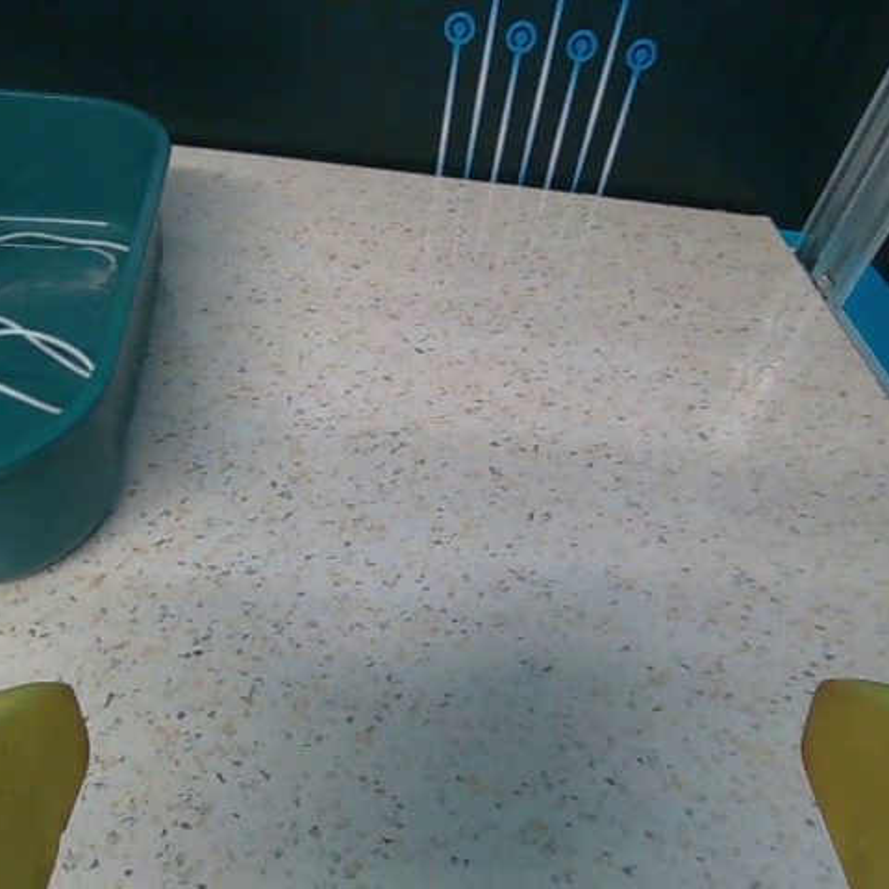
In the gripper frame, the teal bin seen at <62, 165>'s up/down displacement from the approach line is 4 centimetres up.
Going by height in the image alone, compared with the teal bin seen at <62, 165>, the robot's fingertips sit lower.
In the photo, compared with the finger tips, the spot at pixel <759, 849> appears lower.
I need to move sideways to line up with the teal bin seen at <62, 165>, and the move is 18 centimetres to the left.
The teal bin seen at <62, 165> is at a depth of 35 centimetres.
